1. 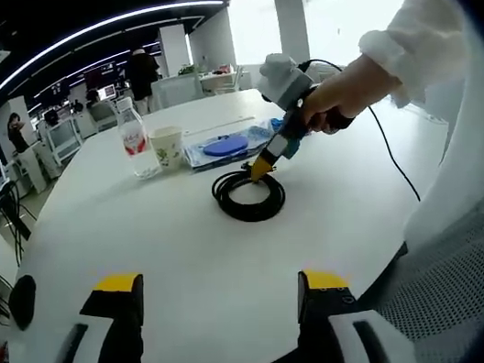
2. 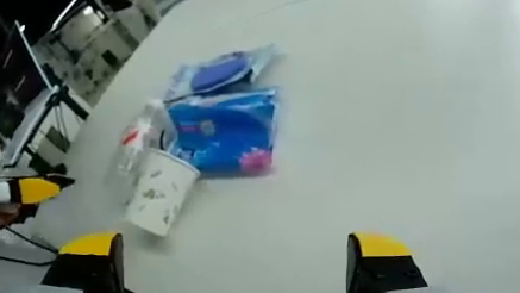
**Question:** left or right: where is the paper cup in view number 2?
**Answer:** left

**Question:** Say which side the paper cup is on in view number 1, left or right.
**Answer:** left

